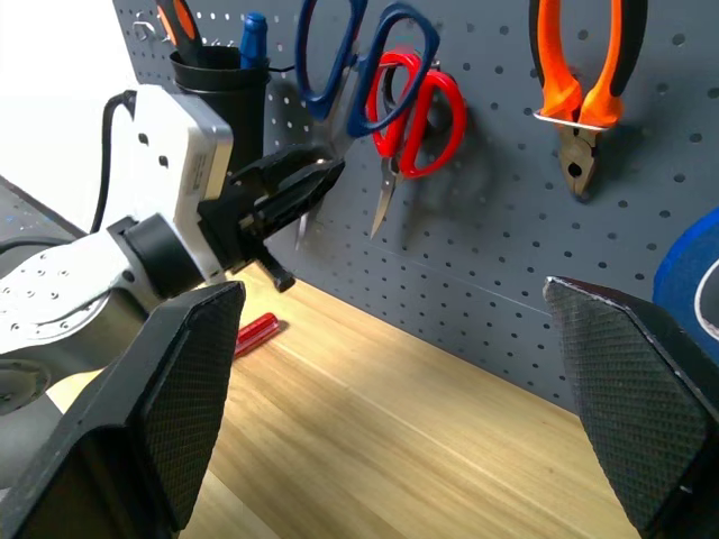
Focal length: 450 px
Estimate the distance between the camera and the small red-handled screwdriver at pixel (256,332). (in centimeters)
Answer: around 49.6cm
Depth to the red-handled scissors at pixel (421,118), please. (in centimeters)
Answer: around 31.9cm
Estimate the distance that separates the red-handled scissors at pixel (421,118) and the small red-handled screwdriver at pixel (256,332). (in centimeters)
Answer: around 29.9cm
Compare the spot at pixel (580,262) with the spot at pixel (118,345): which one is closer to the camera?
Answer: the spot at pixel (118,345)
